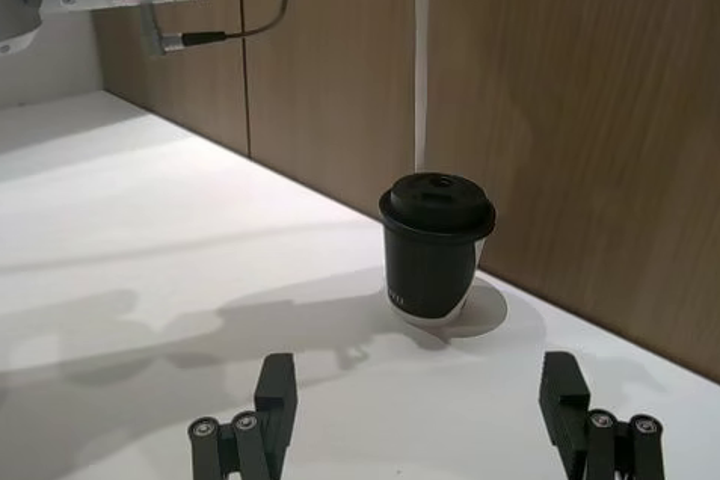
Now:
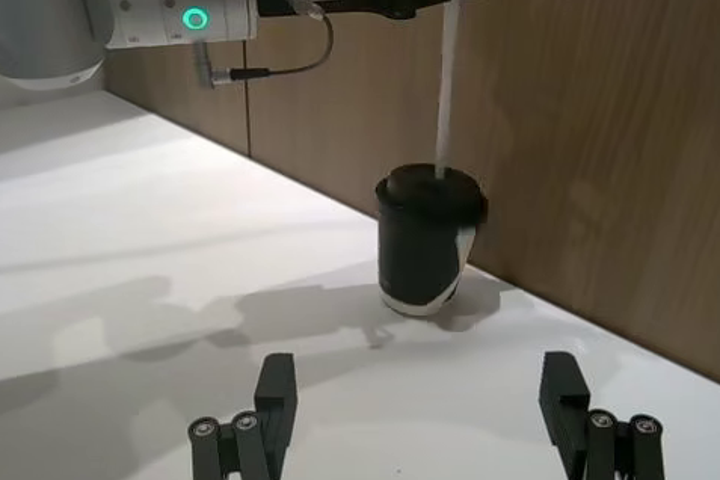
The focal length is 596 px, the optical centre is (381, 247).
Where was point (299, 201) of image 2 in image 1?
[299, 202]
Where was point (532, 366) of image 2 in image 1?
[532, 367]
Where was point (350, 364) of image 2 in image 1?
[351, 365]
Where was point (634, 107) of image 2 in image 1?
[635, 109]
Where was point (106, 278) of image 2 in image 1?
[106, 279]
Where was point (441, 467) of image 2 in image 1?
[442, 468]
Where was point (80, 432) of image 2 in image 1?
[81, 433]
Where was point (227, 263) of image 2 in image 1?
[227, 264]
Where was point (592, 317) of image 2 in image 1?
[592, 319]
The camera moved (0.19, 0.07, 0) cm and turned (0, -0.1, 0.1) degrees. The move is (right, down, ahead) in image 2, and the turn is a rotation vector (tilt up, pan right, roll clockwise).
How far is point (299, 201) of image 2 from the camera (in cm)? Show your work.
In image 1: (299, 202)
Lens distortion: small
With the camera's turn undone = (299, 202) rotated by (0, 0.1, -0.1) degrees = (300, 202)
Shift in x = 300 - 299 = 1 px, too small to triangulate
Depth: about 65.3 cm
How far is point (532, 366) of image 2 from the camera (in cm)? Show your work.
In image 1: (532, 367)
Lens distortion: small
With the camera's turn undone = (532, 367) rotated by (0, 0.1, -0.1) degrees = (533, 367)
Shift in x = 533 - 532 = 1 px, too small to triangulate
Depth: about 45.0 cm
